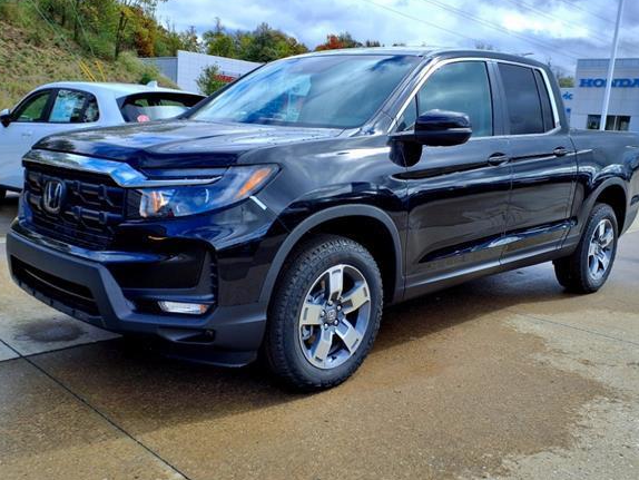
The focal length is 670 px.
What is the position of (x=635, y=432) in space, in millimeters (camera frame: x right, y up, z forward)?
(1525, -930, 3248)

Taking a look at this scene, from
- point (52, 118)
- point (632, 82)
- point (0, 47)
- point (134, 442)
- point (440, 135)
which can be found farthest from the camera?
point (632, 82)

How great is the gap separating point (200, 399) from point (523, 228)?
2607mm

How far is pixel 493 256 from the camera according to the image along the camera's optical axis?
454cm

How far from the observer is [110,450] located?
2906 mm

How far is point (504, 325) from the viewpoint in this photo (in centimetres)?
489

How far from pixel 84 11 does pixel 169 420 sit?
3838 cm

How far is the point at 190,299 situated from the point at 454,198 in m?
1.81

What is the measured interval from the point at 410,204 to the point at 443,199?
31cm

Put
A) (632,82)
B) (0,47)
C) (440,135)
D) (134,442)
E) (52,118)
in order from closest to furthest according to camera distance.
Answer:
(134,442)
(440,135)
(52,118)
(0,47)
(632,82)

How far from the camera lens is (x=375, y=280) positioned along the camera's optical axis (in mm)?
3625

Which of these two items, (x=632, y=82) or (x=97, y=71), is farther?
(x=632, y=82)

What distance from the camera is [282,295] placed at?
3.21 metres

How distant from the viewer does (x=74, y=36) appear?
35.5m

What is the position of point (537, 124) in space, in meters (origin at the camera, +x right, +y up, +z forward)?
(1.62, 0.86, 4.99)

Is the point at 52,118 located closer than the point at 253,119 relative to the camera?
No

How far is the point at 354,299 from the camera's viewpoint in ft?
11.6

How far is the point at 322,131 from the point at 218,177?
843 mm

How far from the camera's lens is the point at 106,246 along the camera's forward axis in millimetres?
3086

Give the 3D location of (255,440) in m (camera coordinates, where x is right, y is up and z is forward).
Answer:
(-0.29, -0.90, 3.03)

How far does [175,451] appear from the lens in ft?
9.57

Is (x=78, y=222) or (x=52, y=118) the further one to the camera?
(x=52, y=118)

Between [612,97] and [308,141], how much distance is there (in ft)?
142
